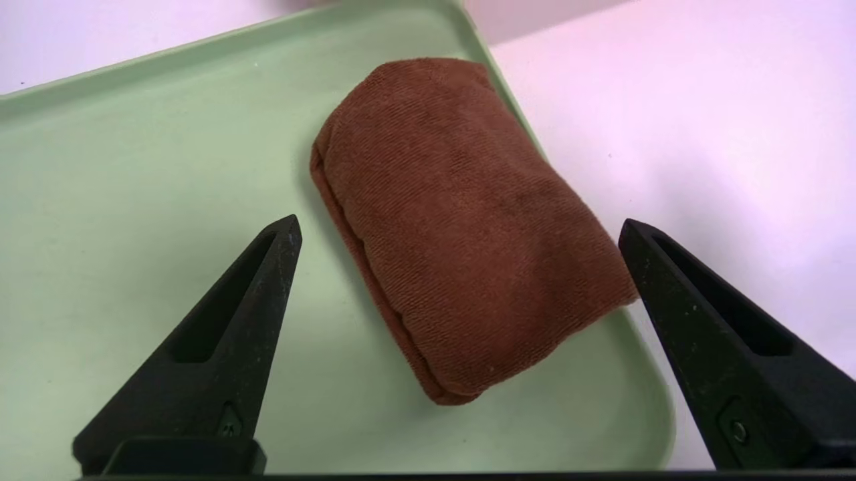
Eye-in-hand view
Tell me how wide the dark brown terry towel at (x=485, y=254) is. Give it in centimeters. around 8.4 centimeters
